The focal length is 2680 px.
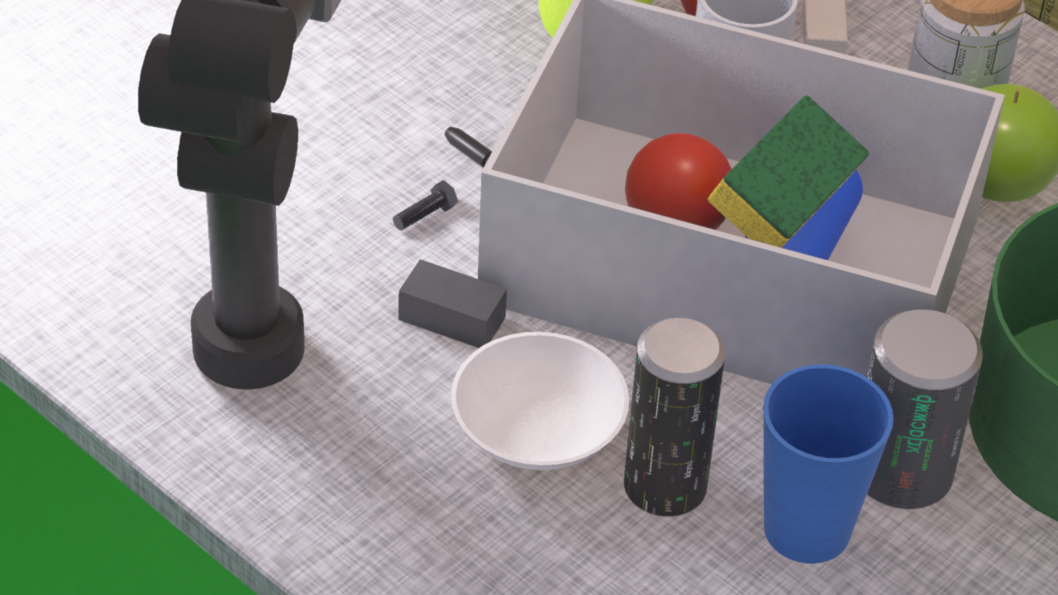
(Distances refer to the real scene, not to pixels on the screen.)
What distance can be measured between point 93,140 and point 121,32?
117 mm

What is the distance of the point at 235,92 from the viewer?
1.566m

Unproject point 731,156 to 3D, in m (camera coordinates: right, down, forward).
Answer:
(0.144, -0.100, 1.909)

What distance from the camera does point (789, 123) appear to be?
1753mm

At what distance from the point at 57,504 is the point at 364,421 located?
2.771ft

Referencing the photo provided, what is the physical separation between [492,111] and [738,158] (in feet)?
0.599

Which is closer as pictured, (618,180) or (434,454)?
(434,454)

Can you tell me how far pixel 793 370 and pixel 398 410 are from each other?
0.890 ft

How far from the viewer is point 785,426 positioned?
5.409 feet

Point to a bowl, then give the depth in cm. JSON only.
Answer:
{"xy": [540, 400], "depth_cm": 174.3}

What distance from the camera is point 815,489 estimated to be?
160.0 centimetres

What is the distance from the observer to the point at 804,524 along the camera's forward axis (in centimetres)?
163.0

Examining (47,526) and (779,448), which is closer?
(779,448)

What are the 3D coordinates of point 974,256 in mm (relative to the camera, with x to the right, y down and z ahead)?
(308, -28, 1857)

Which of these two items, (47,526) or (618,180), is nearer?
(618,180)

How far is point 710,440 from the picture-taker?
1.647 m

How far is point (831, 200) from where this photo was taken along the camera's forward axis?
1.800 metres

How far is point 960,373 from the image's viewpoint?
1.613 m

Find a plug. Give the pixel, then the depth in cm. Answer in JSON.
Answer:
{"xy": [468, 145], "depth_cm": 189.7}
